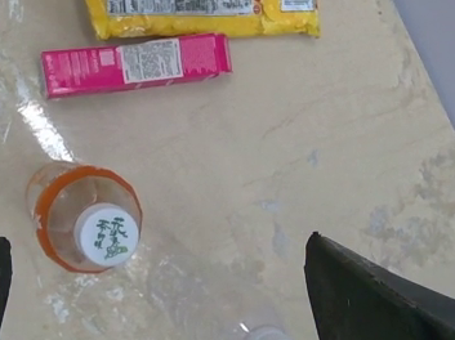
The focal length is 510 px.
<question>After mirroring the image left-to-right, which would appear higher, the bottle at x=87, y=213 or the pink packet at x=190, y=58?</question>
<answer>the pink packet</answer>
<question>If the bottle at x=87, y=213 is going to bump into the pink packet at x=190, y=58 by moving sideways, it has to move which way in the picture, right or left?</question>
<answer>right</answer>
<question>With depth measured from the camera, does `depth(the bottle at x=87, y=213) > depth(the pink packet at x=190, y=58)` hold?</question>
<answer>no</answer>
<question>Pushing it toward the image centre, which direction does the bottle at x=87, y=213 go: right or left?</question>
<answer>right</answer>
